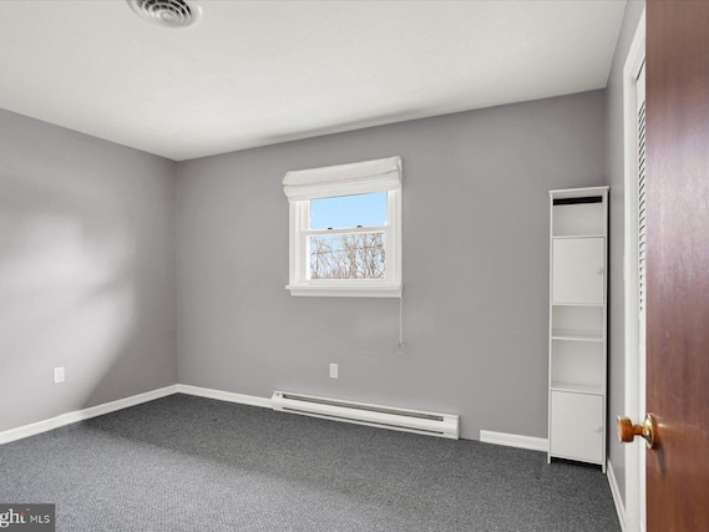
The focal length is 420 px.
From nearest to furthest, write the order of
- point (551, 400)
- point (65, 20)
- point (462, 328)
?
1. point (65, 20)
2. point (551, 400)
3. point (462, 328)

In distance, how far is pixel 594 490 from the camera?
90.3 inches

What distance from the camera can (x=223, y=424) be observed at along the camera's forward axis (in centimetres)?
347

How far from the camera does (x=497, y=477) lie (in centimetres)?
247

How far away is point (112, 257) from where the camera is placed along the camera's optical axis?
3.94m

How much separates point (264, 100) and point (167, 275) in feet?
7.74

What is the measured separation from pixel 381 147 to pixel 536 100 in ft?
3.91

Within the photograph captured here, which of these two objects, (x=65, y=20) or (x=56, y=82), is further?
(x=56, y=82)

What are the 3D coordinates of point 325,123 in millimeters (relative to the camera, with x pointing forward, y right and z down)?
(3433, -229, -1157)

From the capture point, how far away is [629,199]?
1.83 m

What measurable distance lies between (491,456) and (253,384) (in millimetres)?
2263

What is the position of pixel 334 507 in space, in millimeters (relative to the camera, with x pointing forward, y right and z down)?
(2196, -101, 1260)

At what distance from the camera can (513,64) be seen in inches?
95.7

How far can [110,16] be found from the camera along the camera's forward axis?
6.70 feet

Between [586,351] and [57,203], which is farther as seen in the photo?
[57,203]

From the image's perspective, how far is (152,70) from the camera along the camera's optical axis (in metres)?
2.57

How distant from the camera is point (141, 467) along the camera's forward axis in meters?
2.69

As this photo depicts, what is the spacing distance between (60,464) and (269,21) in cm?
296

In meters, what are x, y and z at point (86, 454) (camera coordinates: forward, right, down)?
(2.92, -1.82, 1.28)

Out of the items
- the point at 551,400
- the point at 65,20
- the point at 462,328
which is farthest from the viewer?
the point at 462,328

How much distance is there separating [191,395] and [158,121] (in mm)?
2658

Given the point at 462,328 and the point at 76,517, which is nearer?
the point at 76,517

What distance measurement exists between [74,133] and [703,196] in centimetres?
432
